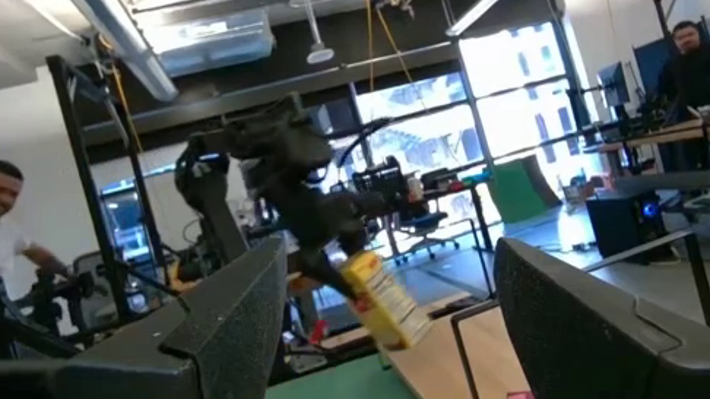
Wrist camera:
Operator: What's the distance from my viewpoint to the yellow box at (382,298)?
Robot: 23.2 inches
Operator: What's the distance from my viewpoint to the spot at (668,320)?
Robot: 2.7 inches
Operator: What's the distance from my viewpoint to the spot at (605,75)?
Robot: 173.2 inches
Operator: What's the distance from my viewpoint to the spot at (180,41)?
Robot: 156.5 inches
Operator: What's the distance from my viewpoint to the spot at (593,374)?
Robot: 2.8 inches
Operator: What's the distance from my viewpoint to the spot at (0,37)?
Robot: 135.2 inches
